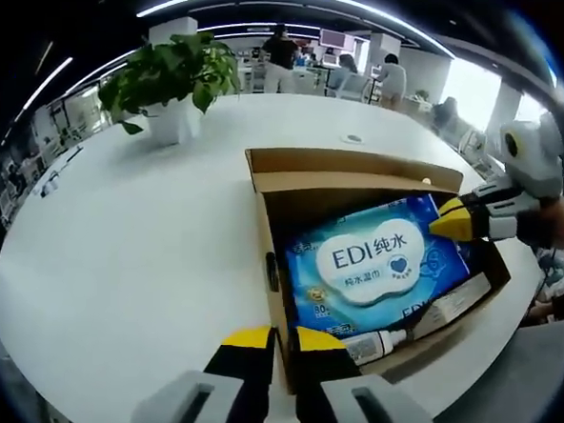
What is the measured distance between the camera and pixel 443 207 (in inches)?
6.26

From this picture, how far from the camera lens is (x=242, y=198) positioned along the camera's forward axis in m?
0.30

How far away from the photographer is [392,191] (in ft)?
0.64

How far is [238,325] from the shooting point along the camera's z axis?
0.17 meters

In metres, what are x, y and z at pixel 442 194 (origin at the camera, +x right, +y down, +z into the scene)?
(0.221, -0.031, 0.212)

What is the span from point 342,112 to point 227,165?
57.0 cm

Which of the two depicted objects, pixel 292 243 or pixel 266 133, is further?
pixel 266 133

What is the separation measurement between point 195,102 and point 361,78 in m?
2.53

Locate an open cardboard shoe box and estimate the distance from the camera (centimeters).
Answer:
[352,165], 33.5 centimeters

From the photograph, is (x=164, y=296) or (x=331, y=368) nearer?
(x=331, y=368)

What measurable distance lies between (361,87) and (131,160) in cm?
268.3

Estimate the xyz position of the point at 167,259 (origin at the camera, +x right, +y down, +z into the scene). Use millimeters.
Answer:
(-145, 57, 218)

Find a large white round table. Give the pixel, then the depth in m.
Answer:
(132, 234), 0.242 m

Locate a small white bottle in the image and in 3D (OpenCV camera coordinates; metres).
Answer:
(371, 344), at (0.077, 0.112, 0.132)

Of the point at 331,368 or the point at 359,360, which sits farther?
the point at 359,360

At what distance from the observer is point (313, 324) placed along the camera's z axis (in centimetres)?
14.7

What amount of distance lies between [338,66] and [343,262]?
3.34m

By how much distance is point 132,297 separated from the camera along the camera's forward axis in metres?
0.17

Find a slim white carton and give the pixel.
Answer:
[452,306]

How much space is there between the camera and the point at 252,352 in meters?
0.07

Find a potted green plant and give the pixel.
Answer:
[171,77]

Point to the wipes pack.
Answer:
(375, 268)

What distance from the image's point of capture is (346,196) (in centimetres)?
19.0
